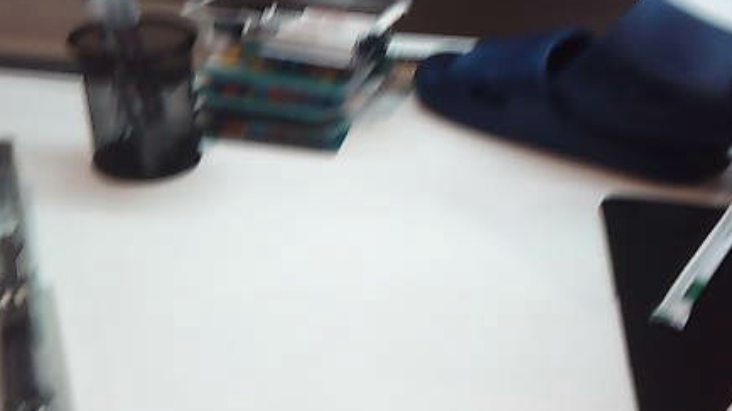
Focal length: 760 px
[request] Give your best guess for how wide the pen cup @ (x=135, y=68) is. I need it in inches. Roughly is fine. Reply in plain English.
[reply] The estimated width of the pen cup @ (x=135, y=68) is 3 in.
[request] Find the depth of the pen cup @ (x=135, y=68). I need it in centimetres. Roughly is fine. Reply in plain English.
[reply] From where the picture was taken, the pen cup @ (x=135, y=68) is about 53 cm away.
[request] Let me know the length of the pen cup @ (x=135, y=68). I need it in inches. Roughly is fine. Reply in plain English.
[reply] From one end to the other, the pen cup @ (x=135, y=68) is roughly 4 in.
